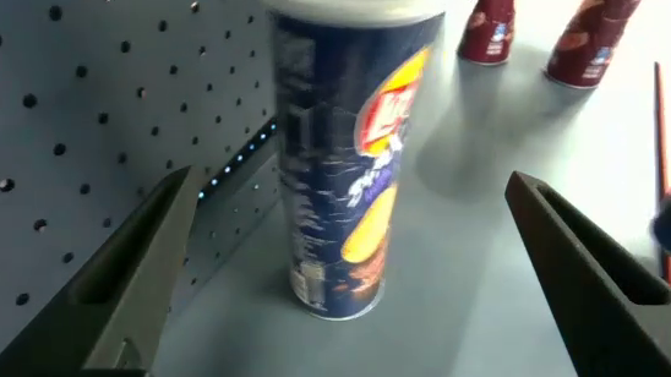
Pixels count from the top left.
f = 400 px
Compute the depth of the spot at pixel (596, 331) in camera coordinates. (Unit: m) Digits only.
0.085
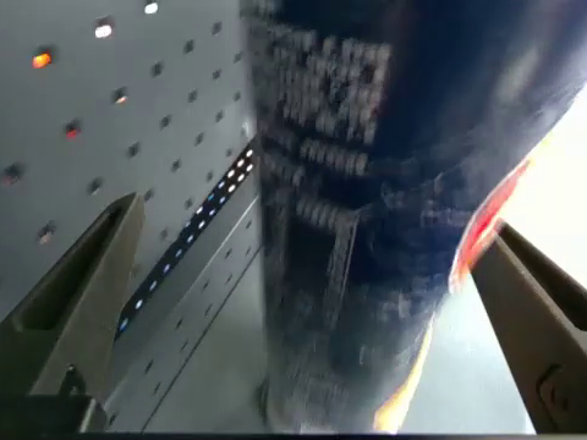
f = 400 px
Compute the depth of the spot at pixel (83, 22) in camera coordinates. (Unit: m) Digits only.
0.132
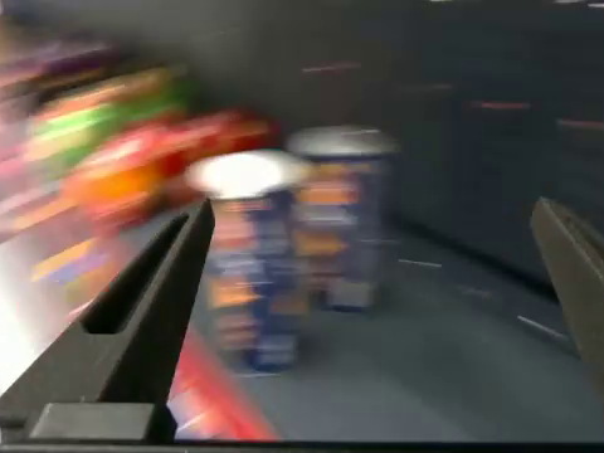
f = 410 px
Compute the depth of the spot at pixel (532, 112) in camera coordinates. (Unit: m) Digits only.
0.416
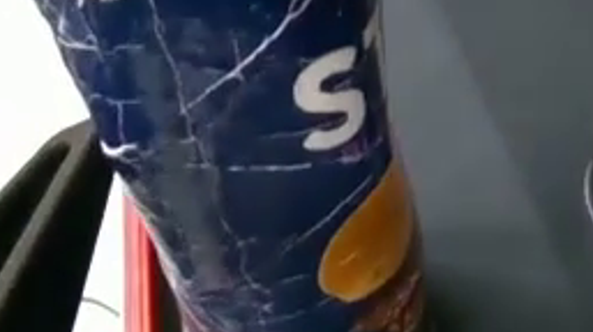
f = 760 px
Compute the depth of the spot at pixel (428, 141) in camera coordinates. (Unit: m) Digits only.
0.265
